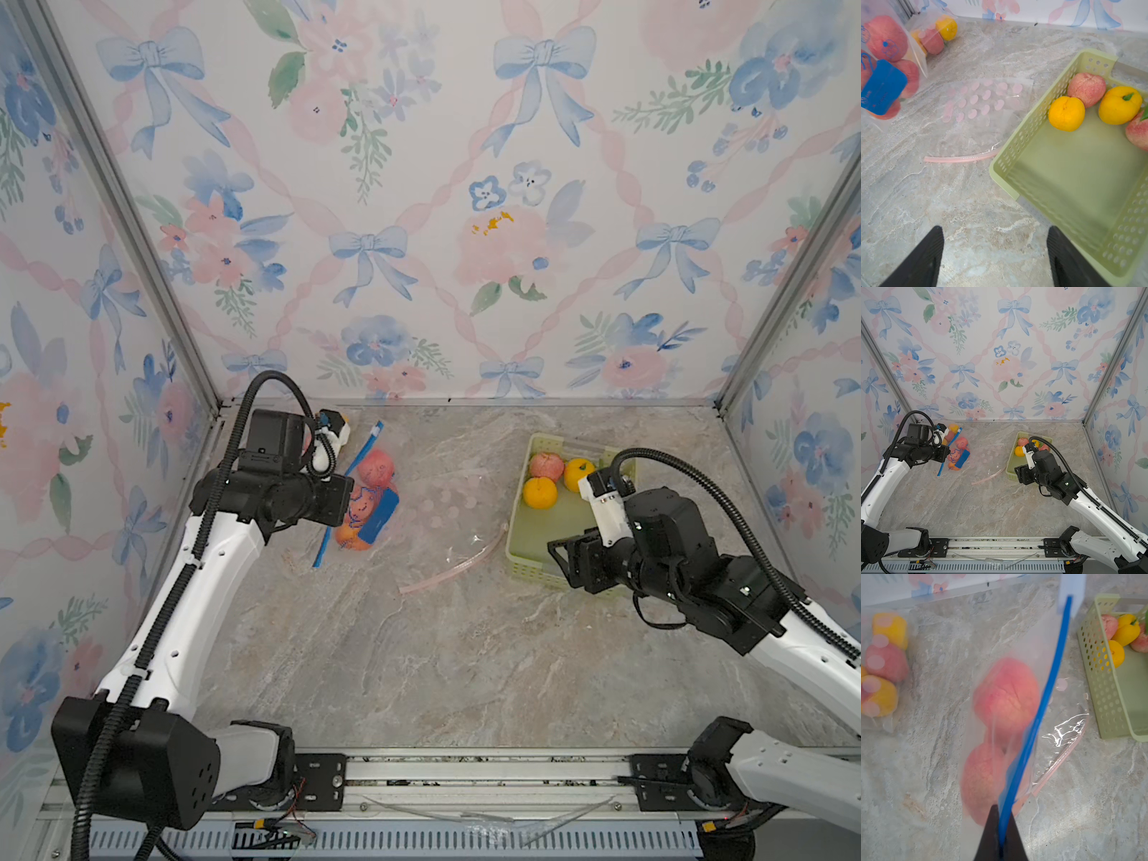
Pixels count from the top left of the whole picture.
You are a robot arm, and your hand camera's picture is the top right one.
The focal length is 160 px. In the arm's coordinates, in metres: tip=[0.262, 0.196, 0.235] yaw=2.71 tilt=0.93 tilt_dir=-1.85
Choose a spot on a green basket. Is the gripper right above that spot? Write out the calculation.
Green basket: at (1028, 134)
Where the gripper would land: (1021, 230)
Offset right in the image ≈ 0.026 m
Offset up in the image ≈ 0.161 m
Image right, in the arm's axes = (cos(yaw), sin(yaw)) = (cos(2.71), sin(2.71)) = (-0.908, 0.418)
Image up, in the arm's axes = (-sin(yaw), cos(yaw)) = (-0.418, -0.908)
Move = offset right * image right + offset up * image up = 0.026 * (-0.908, 0.418) + 0.161 * (-0.418, -0.908) = (-0.091, -0.135) m
New position = tip + move = (0.262, 0.196) + (-0.091, -0.135) = (0.171, 0.061) m
Distance to move = sqrt((-0.091)^2 + (-0.135)^2) = 0.163 m
Lined up (within 0.02 m)? 0.163 >= 0.02, so no
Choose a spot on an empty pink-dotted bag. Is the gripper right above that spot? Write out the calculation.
Empty pink-dotted bag: at (981, 112)
Where the gripper would land: (1021, 230)
Offset right in the image ≈ -0.085 m
Offset up in the image ≈ 0.249 m
Image right, in the arm's axes = (cos(yaw), sin(yaw)) = (cos(2.71), sin(2.71)) = (-0.908, 0.418)
Image up, in the arm's axes = (-sin(yaw), cos(yaw)) = (-0.418, -0.908)
Move = offset right * image right + offset up * image up = -0.085 * (-0.908, 0.418) + 0.249 * (-0.418, -0.908) = (-0.027, -0.262) m
New position = tip + move = (0.262, 0.196) + (-0.027, -0.262) = (0.235, -0.066) m
Distance to move = sqrt((-0.027)^2 + (-0.262)^2) = 0.263 m
Lined up (within 0.02 m)? 0.263 >= 0.02, so no
